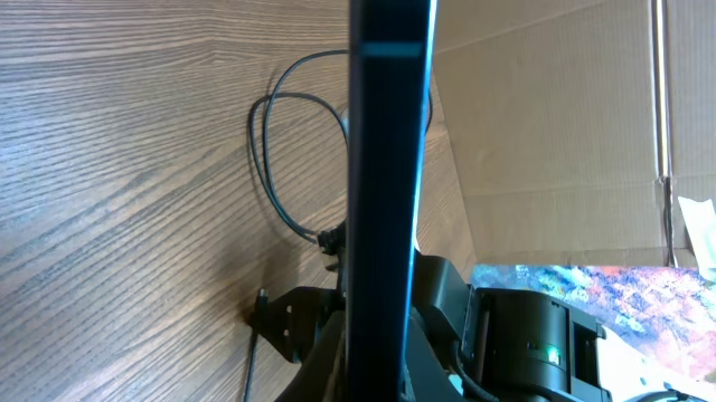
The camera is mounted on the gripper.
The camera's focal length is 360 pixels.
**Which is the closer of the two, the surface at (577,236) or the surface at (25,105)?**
The surface at (25,105) is closer to the camera.

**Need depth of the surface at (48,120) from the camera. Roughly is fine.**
Close to 0.25 metres.

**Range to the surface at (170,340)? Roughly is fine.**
The camera is 0.31 metres from the surface at (170,340).

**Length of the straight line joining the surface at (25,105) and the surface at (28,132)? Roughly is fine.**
Around 0.02 metres, point to point.

